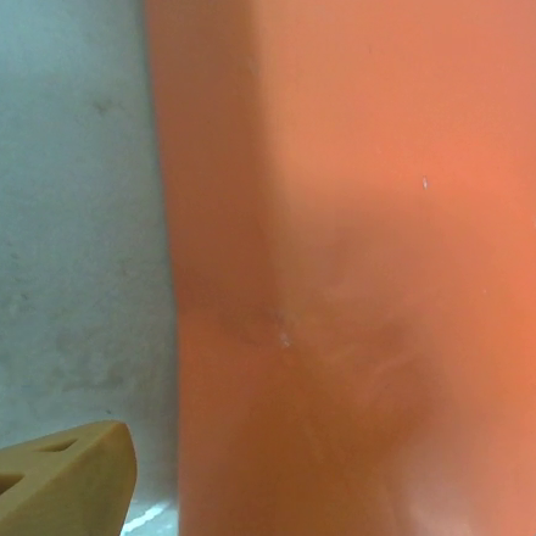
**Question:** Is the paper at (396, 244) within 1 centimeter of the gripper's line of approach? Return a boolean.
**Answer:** false

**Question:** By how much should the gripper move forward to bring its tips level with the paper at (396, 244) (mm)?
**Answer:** Something like 34 millimeters.

